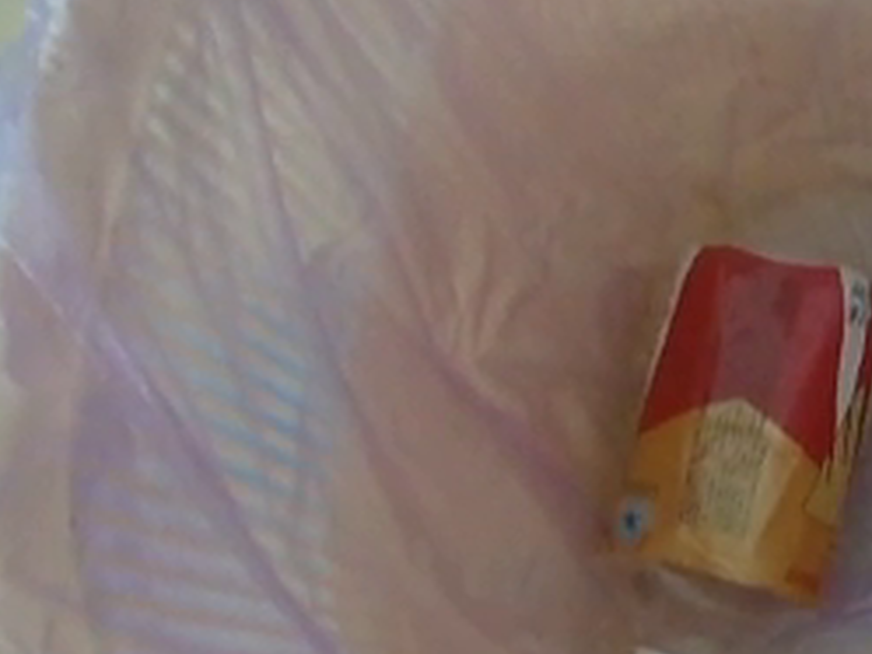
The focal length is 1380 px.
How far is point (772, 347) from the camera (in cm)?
36.9
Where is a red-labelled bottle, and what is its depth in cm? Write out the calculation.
Position in the image: (751, 421)
Opposite edges: (629, 461), (838, 517)
Size in pixels = √((838 − 629)² + (517 − 461)²) = 216 px
Real size ≈ 5.6 cm
Depth = focal length × real size ÷ size in pixels = 1380 × 5.6 ÷ 216 = 35.8 cm
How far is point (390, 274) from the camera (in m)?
0.26
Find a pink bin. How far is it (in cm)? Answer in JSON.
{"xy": [208, 344], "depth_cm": 20.4}
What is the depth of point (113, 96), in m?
0.19
